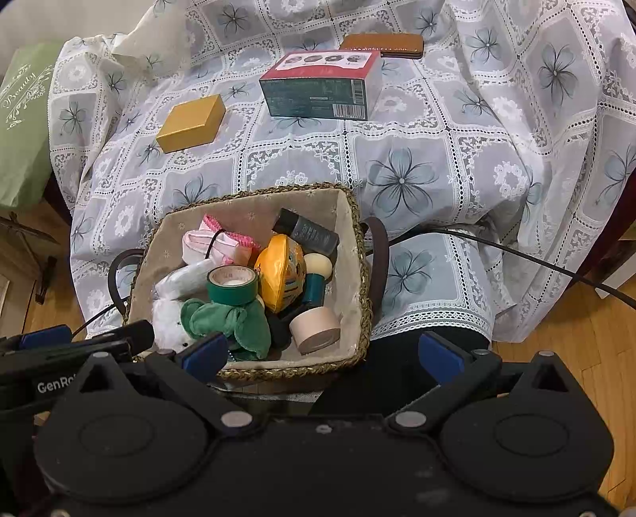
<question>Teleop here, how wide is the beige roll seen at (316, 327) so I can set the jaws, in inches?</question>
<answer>Roughly 1.8in</answer>
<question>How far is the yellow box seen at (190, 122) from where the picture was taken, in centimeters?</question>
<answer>Roughly 35.9cm</answer>
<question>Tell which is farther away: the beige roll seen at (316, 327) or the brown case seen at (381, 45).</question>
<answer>The brown case</answer>
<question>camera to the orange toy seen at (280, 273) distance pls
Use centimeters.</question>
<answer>Roughly 27.4cm</answer>
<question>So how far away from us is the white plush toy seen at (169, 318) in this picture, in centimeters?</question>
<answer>Roughly 26.0cm</answer>
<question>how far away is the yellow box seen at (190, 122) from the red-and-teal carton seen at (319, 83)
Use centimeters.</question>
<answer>Roughly 19.1cm</answer>
